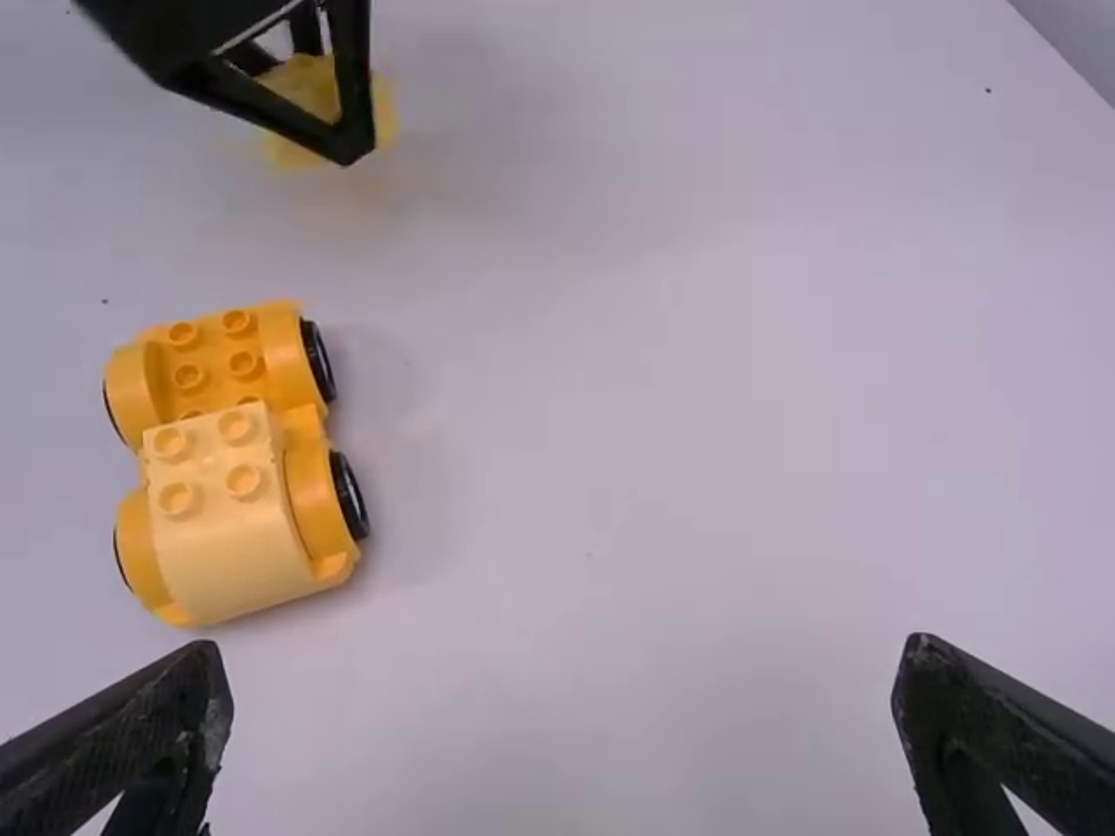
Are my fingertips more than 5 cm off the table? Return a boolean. true
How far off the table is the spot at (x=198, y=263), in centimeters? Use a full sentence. Relative to the table, the height of the spot at (x=198, y=263) is 0.0 cm.
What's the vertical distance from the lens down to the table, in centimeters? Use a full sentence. The camera is 20.4 cm above the table.
